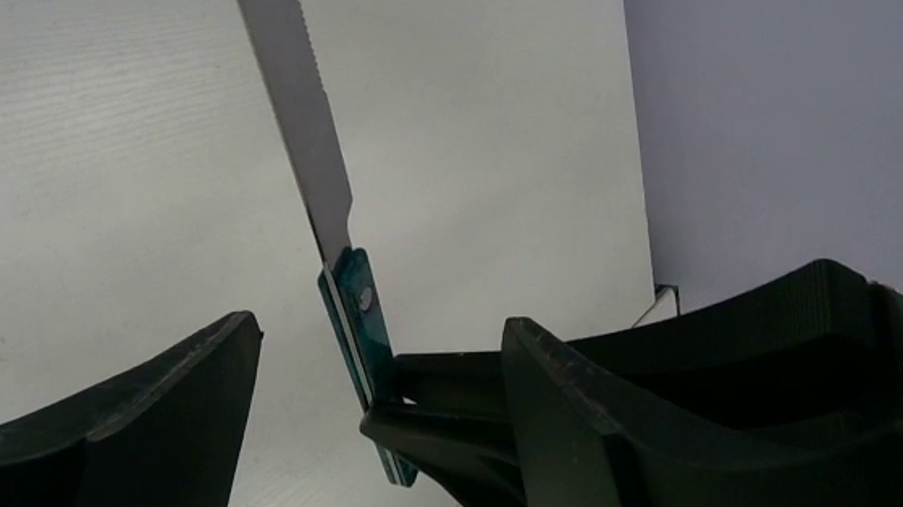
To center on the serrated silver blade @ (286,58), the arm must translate left.
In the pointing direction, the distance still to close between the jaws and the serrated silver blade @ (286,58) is 0.3 inches.
